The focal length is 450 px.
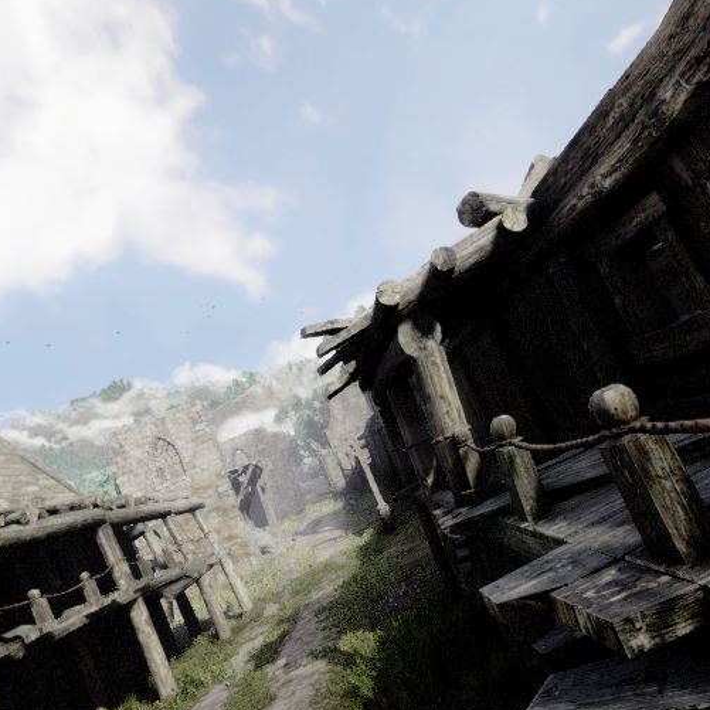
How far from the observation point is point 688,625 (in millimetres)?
1610

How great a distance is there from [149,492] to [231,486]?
4.86 meters

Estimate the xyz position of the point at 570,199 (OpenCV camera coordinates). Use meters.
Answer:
(2.40, -1.73, 5.17)

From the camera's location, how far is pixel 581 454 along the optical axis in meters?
4.94

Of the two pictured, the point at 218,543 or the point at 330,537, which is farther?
the point at 330,537

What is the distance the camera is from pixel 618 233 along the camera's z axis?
4.66 metres

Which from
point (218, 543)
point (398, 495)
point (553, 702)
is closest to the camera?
point (553, 702)

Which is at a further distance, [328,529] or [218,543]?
[328,529]

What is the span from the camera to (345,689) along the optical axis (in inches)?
261

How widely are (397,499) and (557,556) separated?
684cm

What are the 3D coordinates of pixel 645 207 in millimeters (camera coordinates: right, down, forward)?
(2633, -1328, 4210)

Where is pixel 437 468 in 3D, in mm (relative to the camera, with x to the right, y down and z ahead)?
(1332, 1851, 7300)

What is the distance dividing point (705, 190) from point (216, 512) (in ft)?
92.6

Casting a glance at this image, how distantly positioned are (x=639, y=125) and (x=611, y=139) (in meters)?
0.46

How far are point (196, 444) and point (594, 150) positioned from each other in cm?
2788

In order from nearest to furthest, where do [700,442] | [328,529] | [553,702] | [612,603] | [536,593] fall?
1. [612,603]
2. [553,702]
3. [536,593]
4. [700,442]
5. [328,529]

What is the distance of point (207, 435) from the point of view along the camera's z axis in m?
28.6

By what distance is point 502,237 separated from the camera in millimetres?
5800

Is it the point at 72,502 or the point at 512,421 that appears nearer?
the point at 512,421

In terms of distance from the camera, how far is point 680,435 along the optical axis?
10.9 ft

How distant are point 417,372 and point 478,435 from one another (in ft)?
21.6

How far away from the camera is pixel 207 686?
9.38 metres

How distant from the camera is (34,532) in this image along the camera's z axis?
31.9ft
